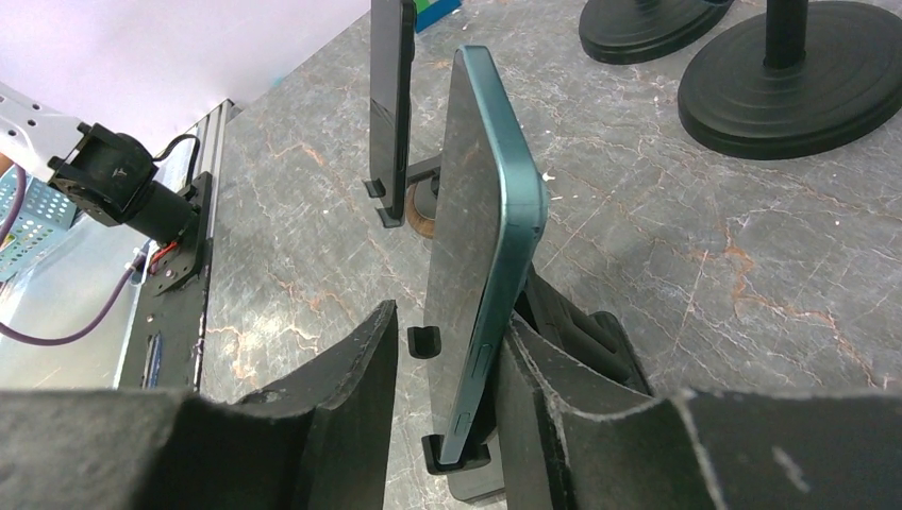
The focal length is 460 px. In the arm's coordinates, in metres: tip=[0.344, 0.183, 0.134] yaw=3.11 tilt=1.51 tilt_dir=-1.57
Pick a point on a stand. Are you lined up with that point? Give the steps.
Stand: pixel (634, 31)
Where the gripper would land if lowered straight down: (555, 411)
Gap right in the image ≈ 0.104 m
Gap up in the image ≈ 0.264 m
Image right, in the arm's axes = (cos(yaw), sin(yaw)) = (cos(3.11), sin(3.11)) = (-1.000, 0.032)
Image up, in the arm's axes = (-sin(yaw), cos(yaw)) = (-0.032, -1.000)
Move = gap right × image right + gap up × image up = 0.104 × (-1.000, 0.032) + 0.264 × (-0.032, -1.000) = (-0.112, -0.261) m
Target = tip + move = (0.344, 0.183) + (-0.112, -0.261) = (0.232, -0.078) m
Length of the move = √((-0.112)² + (-0.261)²) = 0.284 m
Lined up (within 0.02 m)? 0.284 ≥ 0.02, so no
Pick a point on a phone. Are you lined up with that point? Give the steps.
Phone: pixel (493, 193)
Where the gripper would land if lowered straight down: (555, 411)
Gap right in the image ≈ 0.038 m (measured parallel to the ground, though from here the point appears left of the landing spot)
Gap up in the image ≈ -0.010 m (measured parallel to the ground, though from here the point appears above the landing spot)
Image right, in the arm's axes = (cos(yaw), sin(yaw)) = (cos(3.11), sin(3.11)) = (-1.000, 0.032)
Image up, in the arm's axes = (-sin(yaw), cos(yaw)) = (-0.032, -1.000)
Move = gap right × image right + gap up × image up = 0.038 × (-1.000, 0.032) + (-0.010) × (-0.032, -1.000) = (-0.038, 0.011) m
Target = tip + move = (0.344, 0.183) + (-0.038, 0.011) = (0.306, 0.194) m
Length of the move = √((-0.038)² + 0.011²) = 0.040 m
Lined up (within 0.02 m)? 0.040 ≥ 0.02, so no
